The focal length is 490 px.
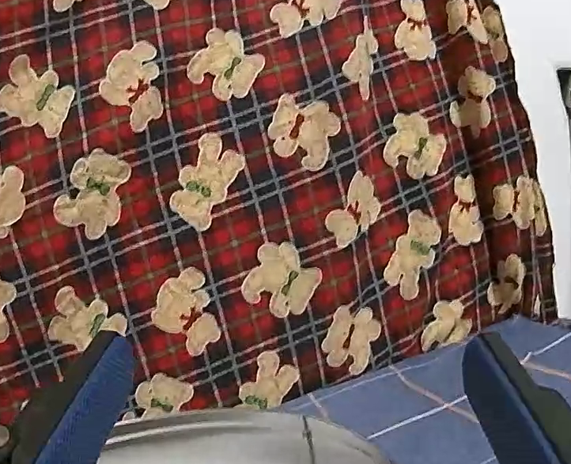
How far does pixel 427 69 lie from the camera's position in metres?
0.508

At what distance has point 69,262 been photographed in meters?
0.398

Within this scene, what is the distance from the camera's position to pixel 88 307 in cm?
40.9

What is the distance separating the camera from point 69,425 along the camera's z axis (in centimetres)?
8.0

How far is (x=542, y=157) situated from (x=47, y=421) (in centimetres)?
64.4

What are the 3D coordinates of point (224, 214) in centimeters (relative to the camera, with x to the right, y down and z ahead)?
(-5.6, -1.6, 44.6)

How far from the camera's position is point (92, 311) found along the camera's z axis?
1.346 feet

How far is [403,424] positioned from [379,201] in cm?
22.7

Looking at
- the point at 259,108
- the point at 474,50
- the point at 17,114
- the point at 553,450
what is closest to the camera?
the point at 553,450

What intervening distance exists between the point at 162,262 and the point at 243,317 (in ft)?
0.303

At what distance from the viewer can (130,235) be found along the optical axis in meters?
0.420

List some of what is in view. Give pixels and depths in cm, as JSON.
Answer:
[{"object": "bear-print plaid cloth", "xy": [93, 57], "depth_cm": 39.7}]

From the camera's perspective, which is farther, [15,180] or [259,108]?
[259,108]

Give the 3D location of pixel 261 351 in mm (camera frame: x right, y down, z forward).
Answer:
(-23, 115, 459)

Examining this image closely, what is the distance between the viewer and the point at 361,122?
472 mm

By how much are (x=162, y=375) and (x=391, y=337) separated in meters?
0.237

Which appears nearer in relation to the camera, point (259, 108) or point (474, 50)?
point (259, 108)

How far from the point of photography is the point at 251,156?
45.1 centimetres
